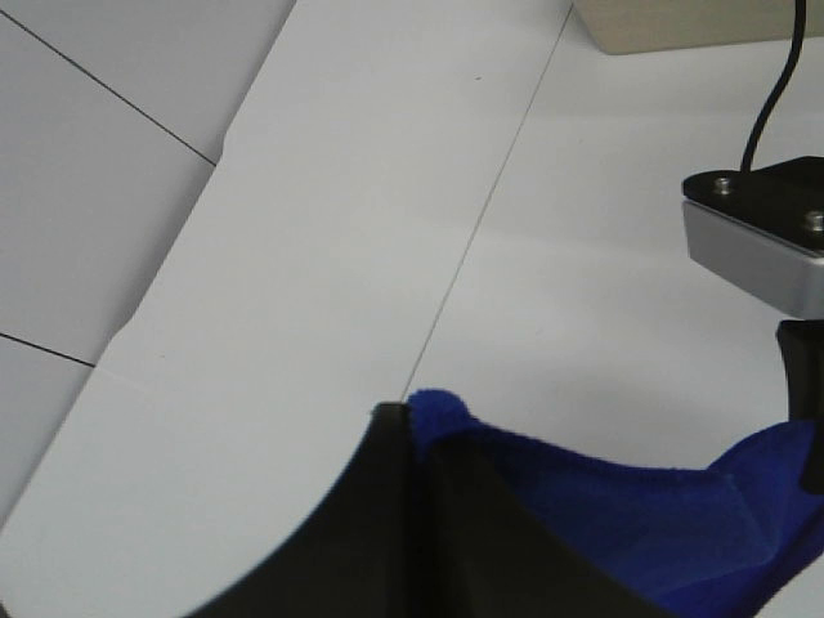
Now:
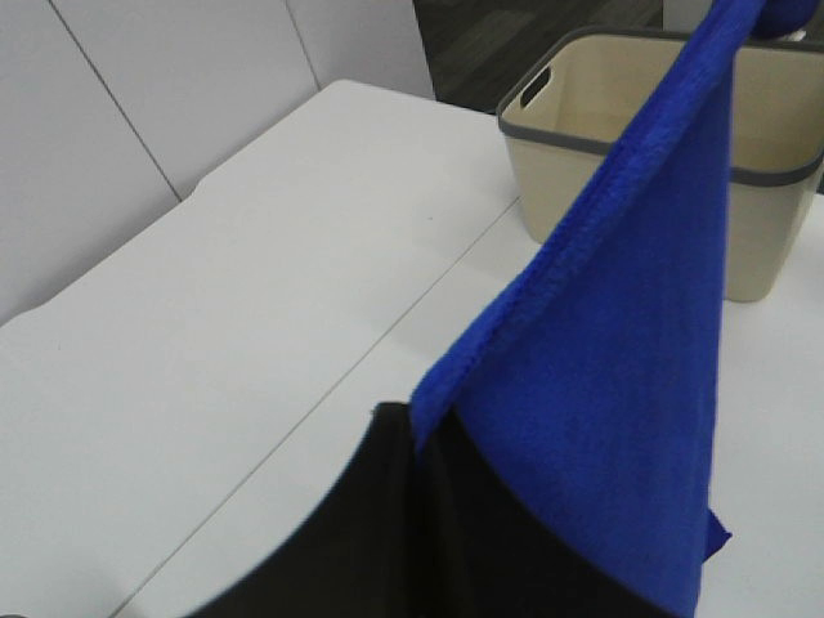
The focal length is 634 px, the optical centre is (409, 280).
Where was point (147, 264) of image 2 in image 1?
[208, 241]
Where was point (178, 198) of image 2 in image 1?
[210, 163]
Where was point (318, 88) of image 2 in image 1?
out of view
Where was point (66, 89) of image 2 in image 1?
[49, 92]
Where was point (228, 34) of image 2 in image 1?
out of view
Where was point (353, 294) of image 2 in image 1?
[424, 196]
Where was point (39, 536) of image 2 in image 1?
[217, 539]
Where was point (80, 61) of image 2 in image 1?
[48, 56]
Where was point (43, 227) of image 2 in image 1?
[95, 242]
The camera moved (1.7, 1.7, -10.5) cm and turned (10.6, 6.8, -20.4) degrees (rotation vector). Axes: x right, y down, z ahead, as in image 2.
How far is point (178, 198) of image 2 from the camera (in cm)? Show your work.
Same point in image 1: (210, 163)
Lens distortion: small
Without the rotation = (210, 163) rotated by (-10.6, -6.8, 20.4) degrees = (166, 201)
Shift in x = 166 − 178 = -12 px
Pixels from centre = 166 − 409 = -243 px
Depth = (focal length × move right − pixels from centre × move ahead) ÷ shift = (634 × 1.7 − (-243) × (-10.5)) ÷ (-12) = (1077.8 − 2551.5) ÷ (-12) = -1473.7 ÷ (-12) = 122.8 cm
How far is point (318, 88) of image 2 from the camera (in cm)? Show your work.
Same point in image 1: out of view, so can't triangulate
Estimated depth ≈ 136.2 cm
